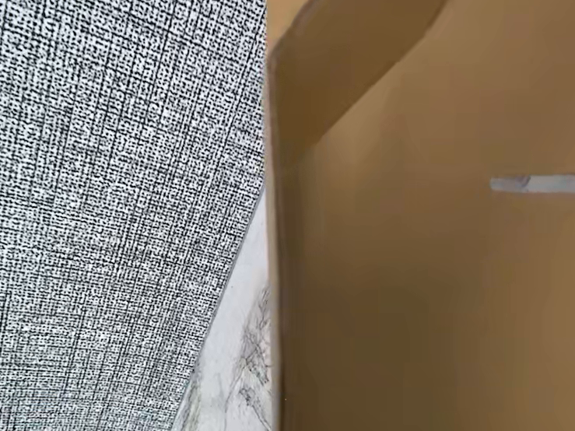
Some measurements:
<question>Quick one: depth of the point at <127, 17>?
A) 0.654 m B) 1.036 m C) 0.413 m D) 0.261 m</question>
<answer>C</answer>
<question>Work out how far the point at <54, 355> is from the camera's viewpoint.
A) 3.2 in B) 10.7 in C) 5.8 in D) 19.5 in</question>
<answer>D</answer>
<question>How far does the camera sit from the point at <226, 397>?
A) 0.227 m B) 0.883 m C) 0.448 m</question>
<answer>C</answer>
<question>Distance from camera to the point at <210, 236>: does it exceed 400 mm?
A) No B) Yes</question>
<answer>B</answer>
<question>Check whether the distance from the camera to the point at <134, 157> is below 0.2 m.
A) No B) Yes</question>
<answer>A</answer>
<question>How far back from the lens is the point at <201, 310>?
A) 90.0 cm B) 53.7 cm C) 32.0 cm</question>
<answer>B</answer>
